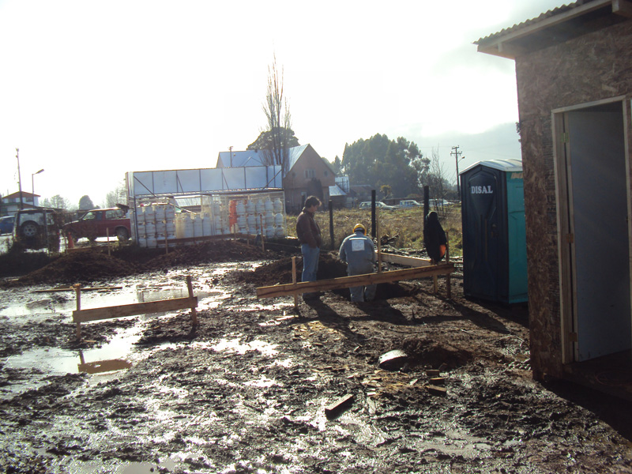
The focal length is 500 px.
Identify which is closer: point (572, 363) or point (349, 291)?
point (572, 363)

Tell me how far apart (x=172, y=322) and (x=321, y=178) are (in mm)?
50415

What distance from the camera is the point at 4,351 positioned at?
25.2ft

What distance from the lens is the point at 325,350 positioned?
6.60m

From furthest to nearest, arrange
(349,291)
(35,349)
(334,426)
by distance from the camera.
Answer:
(349,291) → (35,349) → (334,426)

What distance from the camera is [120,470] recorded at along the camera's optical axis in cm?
383

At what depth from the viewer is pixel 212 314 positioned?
30.6 ft

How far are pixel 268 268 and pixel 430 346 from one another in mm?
8083

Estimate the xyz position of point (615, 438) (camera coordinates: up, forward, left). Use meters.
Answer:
(-1.55, 3.84, -2.30)

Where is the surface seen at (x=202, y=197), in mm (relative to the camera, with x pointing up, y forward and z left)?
(2070, 26375, 6002)

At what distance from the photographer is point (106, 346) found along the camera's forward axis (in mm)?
7891

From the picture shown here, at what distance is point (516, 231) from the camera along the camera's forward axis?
8.20 metres

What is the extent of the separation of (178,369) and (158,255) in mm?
15391

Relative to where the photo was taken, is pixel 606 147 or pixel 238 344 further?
pixel 238 344

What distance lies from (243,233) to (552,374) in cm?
1894

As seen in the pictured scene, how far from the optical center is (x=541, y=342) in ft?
17.0

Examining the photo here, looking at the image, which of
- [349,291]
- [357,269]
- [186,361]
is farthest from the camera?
[349,291]

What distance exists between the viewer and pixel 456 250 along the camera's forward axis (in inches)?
591

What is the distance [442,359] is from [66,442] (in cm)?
393

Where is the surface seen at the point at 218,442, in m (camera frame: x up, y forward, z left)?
(-1.72, 4.16, 0.81)

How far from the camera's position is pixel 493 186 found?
27.2ft

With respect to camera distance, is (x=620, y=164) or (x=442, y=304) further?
(x=442, y=304)

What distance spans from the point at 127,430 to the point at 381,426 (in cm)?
229
